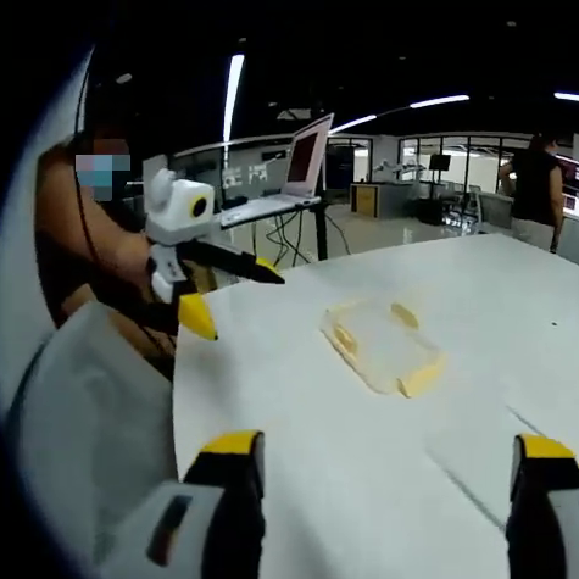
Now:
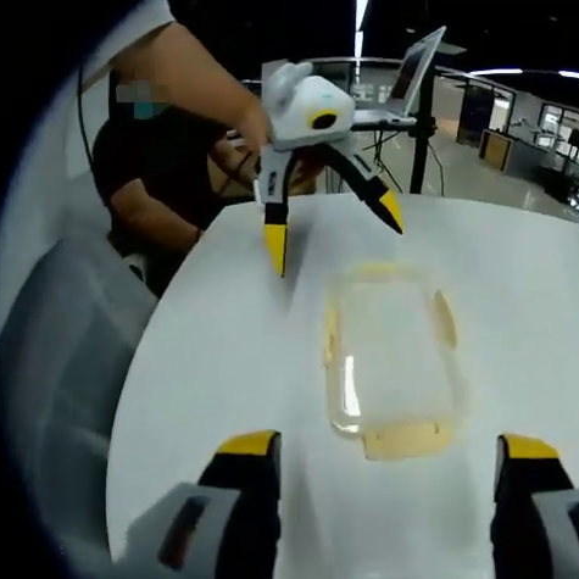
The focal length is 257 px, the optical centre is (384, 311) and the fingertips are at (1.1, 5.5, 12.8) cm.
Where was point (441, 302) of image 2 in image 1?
[398, 308]
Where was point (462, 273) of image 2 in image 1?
[399, 292]
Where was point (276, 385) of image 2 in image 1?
[323, 385]
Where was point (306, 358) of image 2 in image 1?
[333, 364]
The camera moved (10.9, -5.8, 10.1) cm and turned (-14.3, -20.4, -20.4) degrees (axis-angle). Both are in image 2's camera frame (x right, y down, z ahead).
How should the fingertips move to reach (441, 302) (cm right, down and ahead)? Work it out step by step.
Same point in image 1: (398, 308)
Lens distortion: small
Corrected for the turn = (398, 308) rotated by (14.3, 20.4, 20.4) degrees = (509, 263)
Parallax in x = 509 - 441 = 68 px
Pixels from centre = 509 - 384 = 125 px
Depth = (focal length · move right - pixels from centre · move ahead) / parallax = (257 · 10.9 - 125 · 10.1) / 68 = (2801.3 - 1262.5) / 68 = 1538.8 / 68 = 22.6 cm
Right of the camera = (x - centre x) · depth / focal length = (441 - 384) · 22.6 / 257 = 5.0 cm
Down from the camera = (y - centre y) · depth / focal length = (302 - 311) · 22.6 / 257 = -0.8 cm
Offset = (right, down, depth) - fingertips = (5.0, -0.8, 22.6) - (1.1, 5.5, 12.8) = (3.9, -6.3, 9.8) cm
Would closing now pinch that exact spot? no
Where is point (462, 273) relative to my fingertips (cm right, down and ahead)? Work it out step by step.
Same point in image 1: (399, 292)
Lens distortion: too large to triangulate
Depth by eye ≈ 30.9 cm
Right of the camera ≈ 9.8 cm
Down from the camera ≈ -4.7 cm
Offset = (right, down, depth) - fingertips = (9.8, -4.7, 30.9) - (1.1, 5.5, 12.8) = (8.7, -10.2, 18.1) cm
Would closing now pinch that exact spot? no
